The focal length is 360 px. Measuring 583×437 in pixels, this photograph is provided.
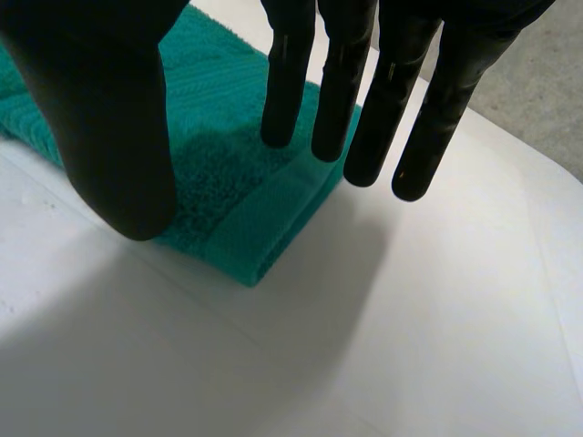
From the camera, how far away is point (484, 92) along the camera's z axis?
524 millimetres

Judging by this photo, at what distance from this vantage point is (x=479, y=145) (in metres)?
0.46

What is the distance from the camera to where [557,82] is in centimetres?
48.5

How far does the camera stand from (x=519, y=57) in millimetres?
489

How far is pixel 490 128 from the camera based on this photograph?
51.2 cm

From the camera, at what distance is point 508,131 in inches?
21.12

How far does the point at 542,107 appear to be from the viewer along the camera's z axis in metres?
0.51

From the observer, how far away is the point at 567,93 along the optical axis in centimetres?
48.6

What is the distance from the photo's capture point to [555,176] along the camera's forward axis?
492mm
